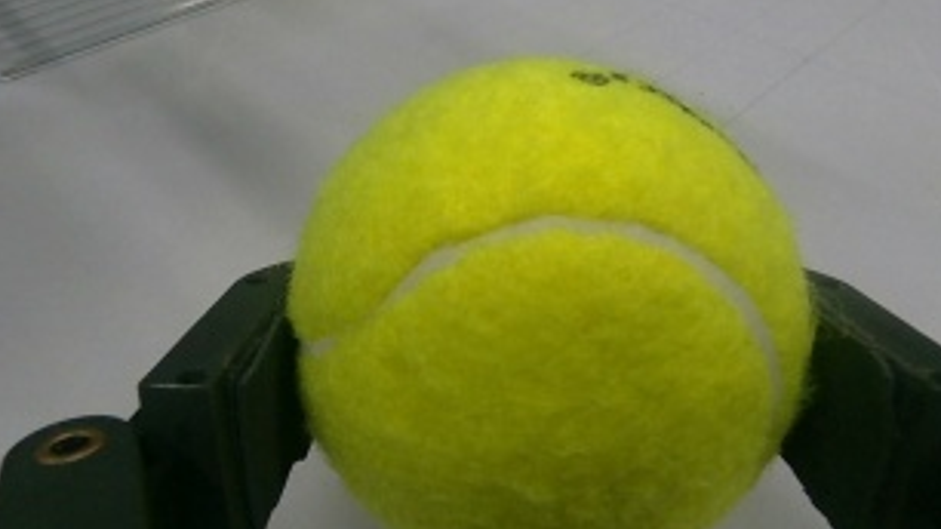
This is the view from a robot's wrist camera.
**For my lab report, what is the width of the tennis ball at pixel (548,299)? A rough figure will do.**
5 cm.

